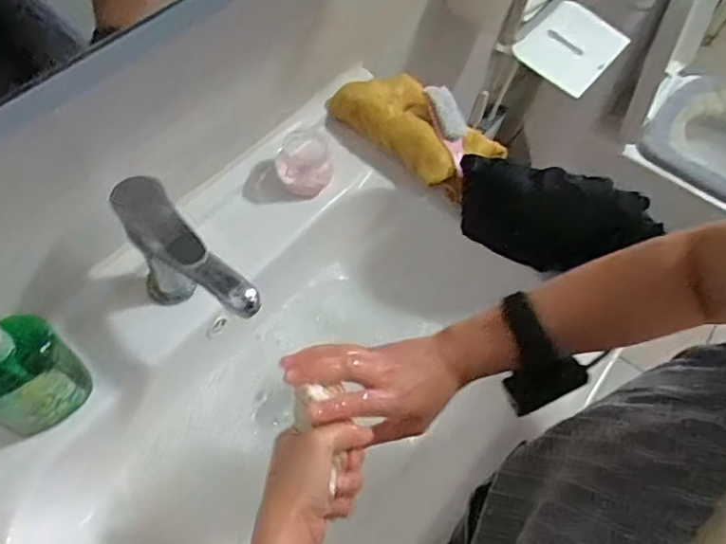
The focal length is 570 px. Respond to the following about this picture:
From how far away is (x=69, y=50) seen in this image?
2.278ft

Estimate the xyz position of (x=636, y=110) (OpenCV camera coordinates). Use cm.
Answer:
(61.1, -36.2, 130.3)

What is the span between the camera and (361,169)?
0.72m

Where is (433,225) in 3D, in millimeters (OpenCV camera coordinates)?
(85, -57, 695)

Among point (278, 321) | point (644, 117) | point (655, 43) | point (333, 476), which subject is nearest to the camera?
point (333, 476)

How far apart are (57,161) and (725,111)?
140.6 cm

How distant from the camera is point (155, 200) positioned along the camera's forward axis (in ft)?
1.60

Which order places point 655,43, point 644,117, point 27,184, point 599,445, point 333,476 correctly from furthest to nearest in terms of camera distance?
point 644,117, point 655,43, point 27,184, point 333,476, point 599,445

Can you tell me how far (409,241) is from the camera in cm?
70.6

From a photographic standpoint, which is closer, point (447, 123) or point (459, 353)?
point (459, 353)

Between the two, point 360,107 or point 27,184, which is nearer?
point 27,184

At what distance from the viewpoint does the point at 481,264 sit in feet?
2.27

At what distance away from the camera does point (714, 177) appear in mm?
1261

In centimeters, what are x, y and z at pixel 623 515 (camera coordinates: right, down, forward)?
(10.7, 10.0, 23.8)

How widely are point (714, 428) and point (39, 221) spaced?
0.58m

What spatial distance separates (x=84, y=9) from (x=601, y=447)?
706 mm

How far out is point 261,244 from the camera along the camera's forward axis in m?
0.69

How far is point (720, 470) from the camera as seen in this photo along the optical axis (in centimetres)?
22.3

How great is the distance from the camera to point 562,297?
47.1 cm

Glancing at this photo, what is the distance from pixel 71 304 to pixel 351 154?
0.37 m

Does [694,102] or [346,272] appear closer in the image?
[346,272]

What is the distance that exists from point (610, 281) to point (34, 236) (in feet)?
1.76

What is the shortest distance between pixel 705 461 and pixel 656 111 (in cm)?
133.2
